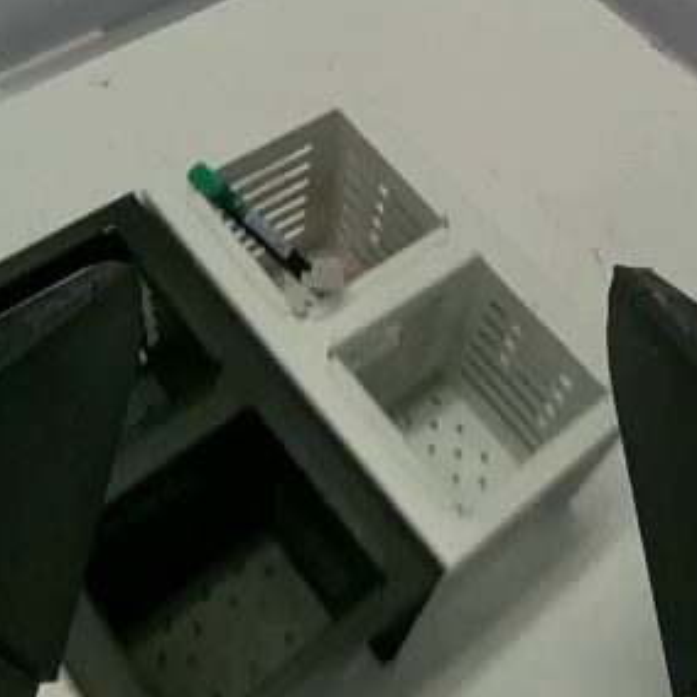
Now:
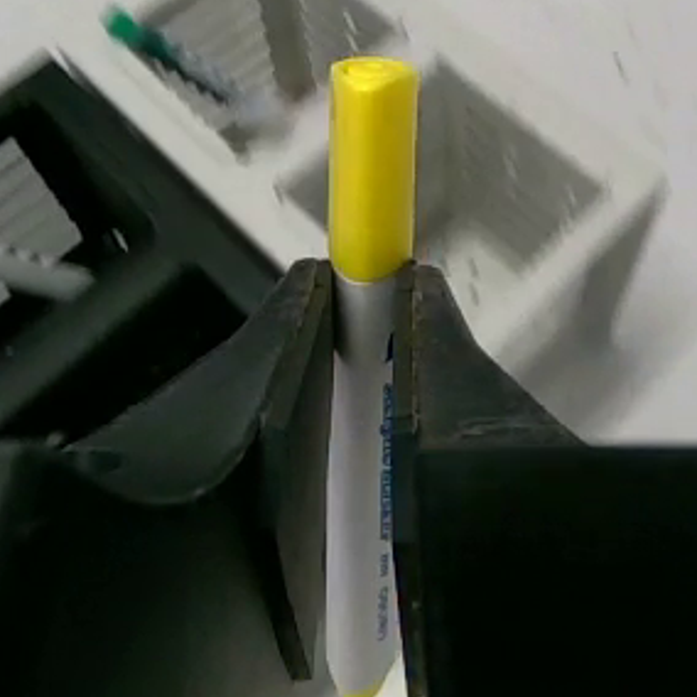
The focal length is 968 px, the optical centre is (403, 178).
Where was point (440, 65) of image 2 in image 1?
[477, 263]
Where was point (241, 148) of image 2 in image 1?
[299, 306]
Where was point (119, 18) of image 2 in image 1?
[199, 169]
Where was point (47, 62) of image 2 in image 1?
[126, 195]
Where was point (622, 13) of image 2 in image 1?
[604, 212]
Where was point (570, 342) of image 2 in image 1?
[533, 509]
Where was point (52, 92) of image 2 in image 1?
[134, 226]
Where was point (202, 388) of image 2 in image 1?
on the gripper
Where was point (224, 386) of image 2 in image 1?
on the gripper
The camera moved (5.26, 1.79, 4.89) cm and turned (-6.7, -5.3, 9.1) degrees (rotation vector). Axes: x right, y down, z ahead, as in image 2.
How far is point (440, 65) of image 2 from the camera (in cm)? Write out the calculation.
In image 1: (477, 263)
Lens distortion: small
Corrected for the turn = (477, 263) rotated by (6.7, 5.3, -9.1) degrees = (571, 130)
Parallax in x = 571 - 440 = 131 px
Pixels from centre = 571 - 403 = 168 px
Depth = (focal length * move right - pixels from centre * move ahead) / parallax = (968 * 5.26 - 168 * 4.89) / 131 = (5091.68 - 821.52) / 131 = 4270.16 / 131 = 32.6 cm
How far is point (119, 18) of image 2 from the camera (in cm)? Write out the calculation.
In image 1: (199, 169)
Lens distortion: small
Corrected for the turn = (199, 169) rotated by (6.7, 5.3, -9.1) degrees = (282, 82)
Parallax in x = 282 - 119 = 163 px
Pixels from centre = 282 - 403 = -121 px
Depth = (focal length * move right - pixels from centre * move ahead) / parallax = (968 * 5.26 - (-121) * 4.89) / 163 = (5091.68 - (-591.69)) / 163 = 5683.37 / 163 = 34.9 cm
